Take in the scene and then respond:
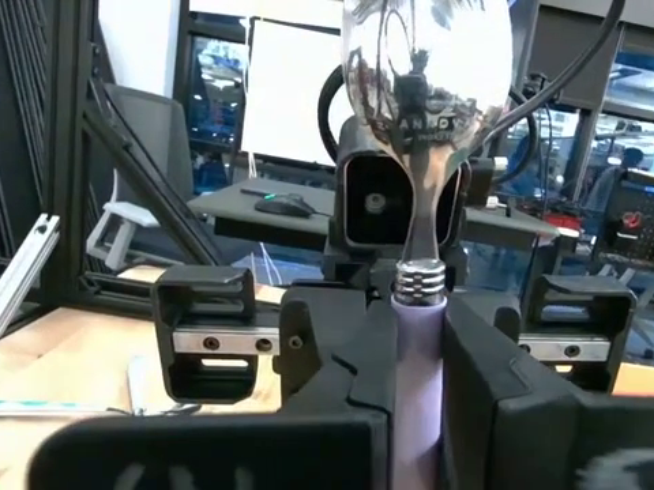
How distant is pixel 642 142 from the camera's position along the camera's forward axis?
3.30 m

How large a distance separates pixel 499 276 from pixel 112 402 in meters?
2.94

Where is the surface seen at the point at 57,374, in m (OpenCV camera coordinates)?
(-0.239, 0.116, 0.418)

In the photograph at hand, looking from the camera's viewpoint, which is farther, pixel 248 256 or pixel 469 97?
pixel 248 256

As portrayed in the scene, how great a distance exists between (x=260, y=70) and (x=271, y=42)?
19.9cm

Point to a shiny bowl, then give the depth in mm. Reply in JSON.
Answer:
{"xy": [424, 60], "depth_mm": 86}

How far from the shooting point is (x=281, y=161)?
327.2 cm

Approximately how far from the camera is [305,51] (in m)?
3.09

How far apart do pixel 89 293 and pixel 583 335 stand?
1.752ft

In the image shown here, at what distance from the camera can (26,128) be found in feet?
8.03

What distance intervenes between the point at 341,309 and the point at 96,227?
1.81 metres

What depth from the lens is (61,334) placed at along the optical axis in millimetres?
487

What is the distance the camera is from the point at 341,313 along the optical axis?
0.16 meters

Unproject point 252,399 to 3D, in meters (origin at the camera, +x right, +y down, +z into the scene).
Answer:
(-0.067, 0.143, 0.417)

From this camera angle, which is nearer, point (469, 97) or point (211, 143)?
point (469, 97)

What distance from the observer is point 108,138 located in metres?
0.50

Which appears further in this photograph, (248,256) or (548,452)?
(248,256)

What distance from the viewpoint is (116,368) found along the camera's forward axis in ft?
1.44
